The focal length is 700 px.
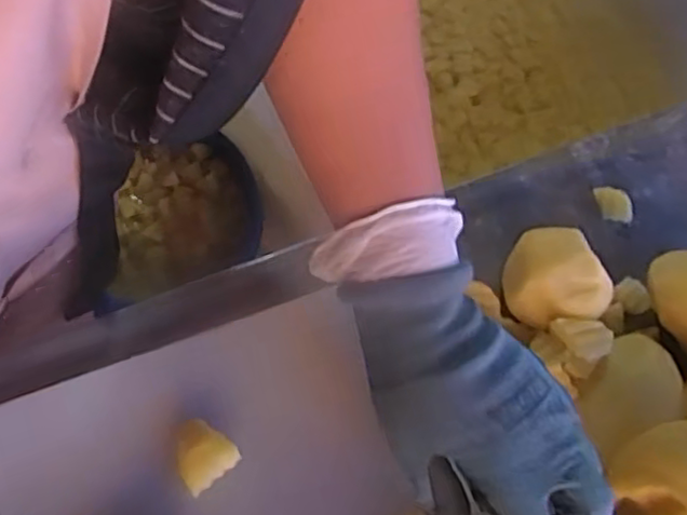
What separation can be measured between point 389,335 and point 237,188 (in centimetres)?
68.0

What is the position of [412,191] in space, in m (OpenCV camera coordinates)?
(0.027, -0.029, 0.323)

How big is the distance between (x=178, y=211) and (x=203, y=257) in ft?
0.26

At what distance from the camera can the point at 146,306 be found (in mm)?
389

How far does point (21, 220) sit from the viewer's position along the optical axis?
0.32 m

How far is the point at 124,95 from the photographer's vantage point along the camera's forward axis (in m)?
0.23

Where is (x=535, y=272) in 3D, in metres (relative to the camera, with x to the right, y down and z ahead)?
(0.105, 0.009, 0.434)

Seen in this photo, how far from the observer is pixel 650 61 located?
3.673 feet

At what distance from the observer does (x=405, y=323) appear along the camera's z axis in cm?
31.9

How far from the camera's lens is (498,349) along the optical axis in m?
0.33

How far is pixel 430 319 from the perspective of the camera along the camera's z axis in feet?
1.05

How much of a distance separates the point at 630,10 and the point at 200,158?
692 millimetres

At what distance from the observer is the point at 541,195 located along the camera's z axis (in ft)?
1.64

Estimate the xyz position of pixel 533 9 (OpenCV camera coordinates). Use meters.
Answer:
(0.275, -0.381, 1.164)

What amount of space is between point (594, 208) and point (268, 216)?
1.686 feet

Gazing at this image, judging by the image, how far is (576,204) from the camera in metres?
0.51

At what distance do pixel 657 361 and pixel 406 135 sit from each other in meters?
0.20
